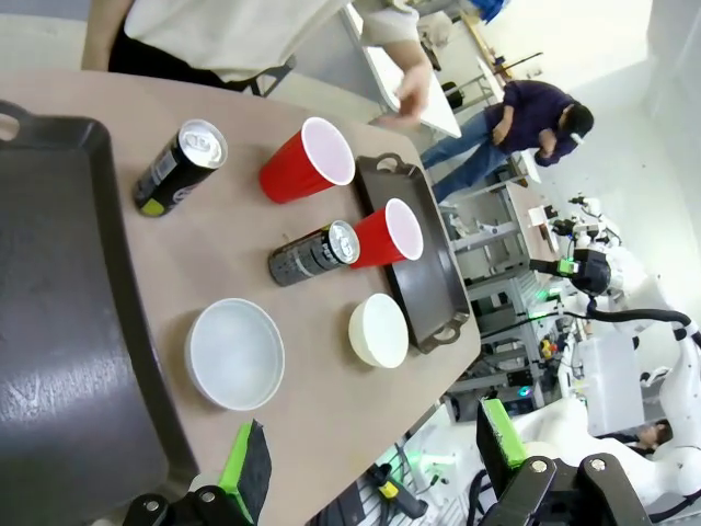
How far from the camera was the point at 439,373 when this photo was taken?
0.922 meters

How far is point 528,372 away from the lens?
2507 mm

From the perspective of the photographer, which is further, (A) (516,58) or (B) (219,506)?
(A) (516,58)

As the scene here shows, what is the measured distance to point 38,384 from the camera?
25.7 centimetres

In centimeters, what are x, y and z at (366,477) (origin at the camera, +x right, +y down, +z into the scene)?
(5.0, 43.2, 76.0)

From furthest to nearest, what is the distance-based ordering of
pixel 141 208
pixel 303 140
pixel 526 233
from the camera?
pixel 526 233 > pixel 303 140 > pixel 141 208

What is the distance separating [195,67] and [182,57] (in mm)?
31

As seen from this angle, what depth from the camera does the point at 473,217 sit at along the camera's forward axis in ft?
10.013

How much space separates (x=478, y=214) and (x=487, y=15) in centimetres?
212.8

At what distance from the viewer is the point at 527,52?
3.393 m

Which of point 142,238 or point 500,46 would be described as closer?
point 142,238

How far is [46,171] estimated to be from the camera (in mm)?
302

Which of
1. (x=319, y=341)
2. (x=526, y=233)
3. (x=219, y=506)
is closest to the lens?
(x=219, y=506)

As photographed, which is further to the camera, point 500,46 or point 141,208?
point 500,46

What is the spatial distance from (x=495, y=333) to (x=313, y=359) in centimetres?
231.3

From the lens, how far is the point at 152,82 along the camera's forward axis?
436mm

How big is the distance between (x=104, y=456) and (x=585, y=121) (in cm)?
251.8

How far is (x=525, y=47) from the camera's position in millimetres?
3380

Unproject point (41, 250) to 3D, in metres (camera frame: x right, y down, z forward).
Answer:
(-0.273, -0.019, 0.288)

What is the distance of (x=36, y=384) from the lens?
255 millimetres

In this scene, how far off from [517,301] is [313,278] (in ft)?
7.213

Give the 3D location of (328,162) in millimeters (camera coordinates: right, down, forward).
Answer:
(-20, -150, 534)

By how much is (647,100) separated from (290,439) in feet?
15.831
